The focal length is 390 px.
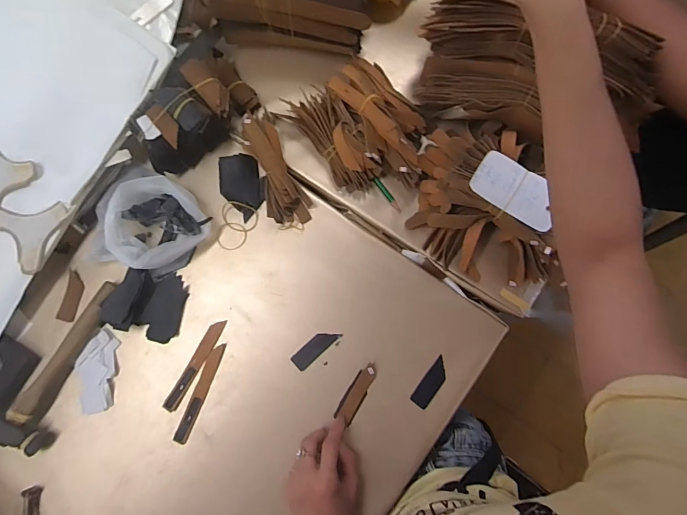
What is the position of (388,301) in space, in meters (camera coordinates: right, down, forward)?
(0.058, 0.057, 0.499)

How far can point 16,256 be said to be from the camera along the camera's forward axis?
47.8 cm

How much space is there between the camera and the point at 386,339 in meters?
0.49

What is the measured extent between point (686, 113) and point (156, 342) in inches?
30.05

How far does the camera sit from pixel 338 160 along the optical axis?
49.9cm

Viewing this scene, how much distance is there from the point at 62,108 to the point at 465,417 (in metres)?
0.69

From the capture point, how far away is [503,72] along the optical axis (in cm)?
46.5

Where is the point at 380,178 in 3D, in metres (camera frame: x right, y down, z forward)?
(0.049, -0.106, 0.521)

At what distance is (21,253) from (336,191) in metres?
0.40

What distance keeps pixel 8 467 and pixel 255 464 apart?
11.86 inches

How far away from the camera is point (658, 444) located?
0.22m

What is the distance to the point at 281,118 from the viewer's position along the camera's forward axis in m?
0.54

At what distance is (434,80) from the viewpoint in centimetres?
49.8

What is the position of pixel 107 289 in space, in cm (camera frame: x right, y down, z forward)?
(-30.0, 4.0, 49.4)

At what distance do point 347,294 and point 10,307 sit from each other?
416 millimetres

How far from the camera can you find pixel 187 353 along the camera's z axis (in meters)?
0.49

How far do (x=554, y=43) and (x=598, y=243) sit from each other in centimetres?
16.1

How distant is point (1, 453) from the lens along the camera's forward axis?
479mm
